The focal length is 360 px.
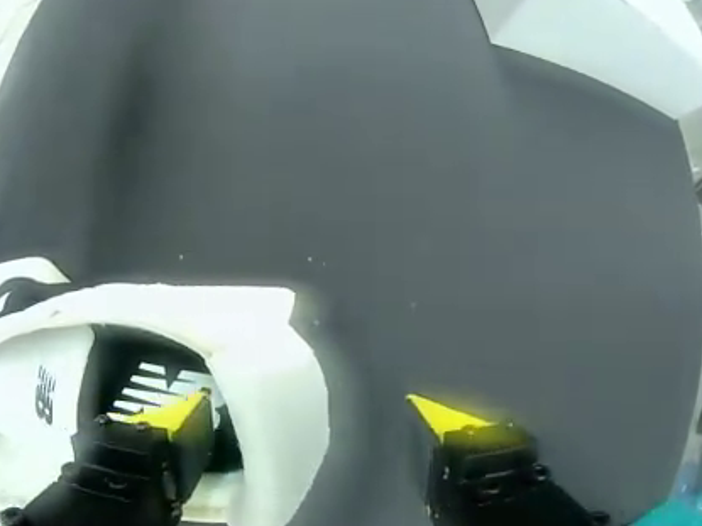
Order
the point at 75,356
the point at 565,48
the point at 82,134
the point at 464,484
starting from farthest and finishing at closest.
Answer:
the point at 565,48 > the point at 82,134 > the point at 75,356 > the point at 464,484

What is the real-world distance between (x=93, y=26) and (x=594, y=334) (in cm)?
44.3

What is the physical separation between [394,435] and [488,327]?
82 millimetres

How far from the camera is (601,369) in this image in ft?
0.693

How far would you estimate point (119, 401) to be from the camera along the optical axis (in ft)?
0.394

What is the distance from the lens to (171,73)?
0.603ft

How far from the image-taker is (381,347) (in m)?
0.188

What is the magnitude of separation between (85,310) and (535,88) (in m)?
0.301

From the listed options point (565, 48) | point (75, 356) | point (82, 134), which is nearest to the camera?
point (75, 356)

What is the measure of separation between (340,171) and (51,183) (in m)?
0.186

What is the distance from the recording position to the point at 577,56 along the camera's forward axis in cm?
21.5

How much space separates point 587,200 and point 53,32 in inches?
17.62

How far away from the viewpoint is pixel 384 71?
204 millimetres

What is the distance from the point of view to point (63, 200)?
0.166 m

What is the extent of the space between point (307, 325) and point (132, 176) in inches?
5.19

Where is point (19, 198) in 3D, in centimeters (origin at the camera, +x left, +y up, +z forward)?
(22.0, 4.6, 16.0)

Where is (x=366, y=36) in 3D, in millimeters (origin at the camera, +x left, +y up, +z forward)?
(-14, 151, 205)

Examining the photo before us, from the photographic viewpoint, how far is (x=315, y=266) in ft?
0.610

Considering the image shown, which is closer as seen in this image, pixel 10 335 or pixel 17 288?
pixel 10 335

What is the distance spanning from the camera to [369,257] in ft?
0.626

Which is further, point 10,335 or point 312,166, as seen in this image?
point 312,166

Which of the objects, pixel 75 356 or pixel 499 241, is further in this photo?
pixel 499 241

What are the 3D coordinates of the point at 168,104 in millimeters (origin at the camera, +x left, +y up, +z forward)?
(108, 98, 182)
